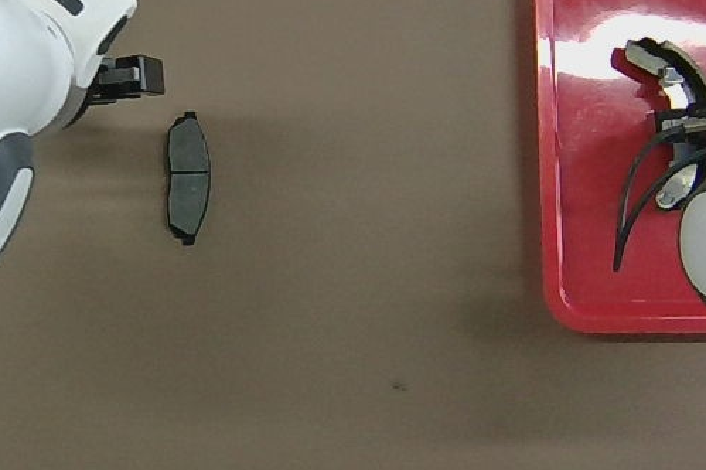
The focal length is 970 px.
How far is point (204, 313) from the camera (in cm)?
84.2
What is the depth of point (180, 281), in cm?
84.3
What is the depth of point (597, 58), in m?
0.869
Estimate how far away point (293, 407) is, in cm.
83.5
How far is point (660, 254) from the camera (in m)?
0.845
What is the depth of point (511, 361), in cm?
83.9
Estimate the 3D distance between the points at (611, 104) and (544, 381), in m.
0.250
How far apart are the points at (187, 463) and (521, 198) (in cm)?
36.9
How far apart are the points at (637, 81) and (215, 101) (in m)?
0.373
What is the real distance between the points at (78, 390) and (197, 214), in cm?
18.2
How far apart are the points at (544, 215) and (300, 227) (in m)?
0.209
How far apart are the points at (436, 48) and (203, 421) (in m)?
0.387
